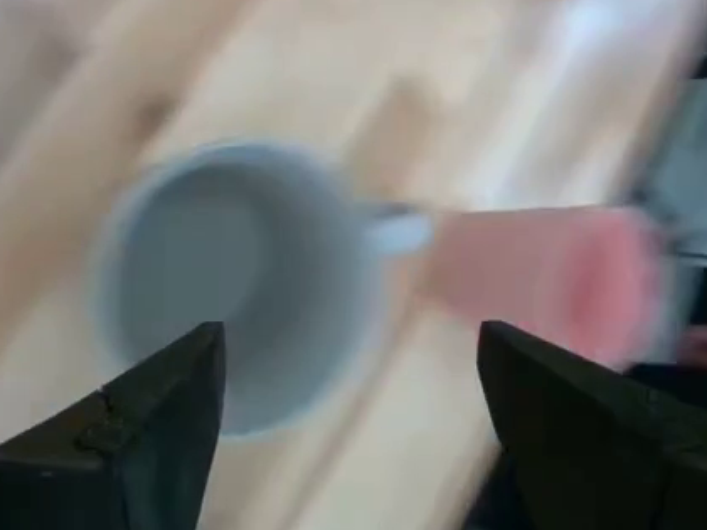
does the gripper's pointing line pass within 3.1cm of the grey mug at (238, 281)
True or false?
false

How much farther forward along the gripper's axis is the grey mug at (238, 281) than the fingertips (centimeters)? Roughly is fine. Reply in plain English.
The approach-axis offset between the TCP and the grey mug at (238, 281) is 15cm.

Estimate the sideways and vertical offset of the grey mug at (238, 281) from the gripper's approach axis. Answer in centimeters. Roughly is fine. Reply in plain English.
To line the gripper up with the grey mug at (238, 281) in its own frame, it should move 4cm left and 5cm down.

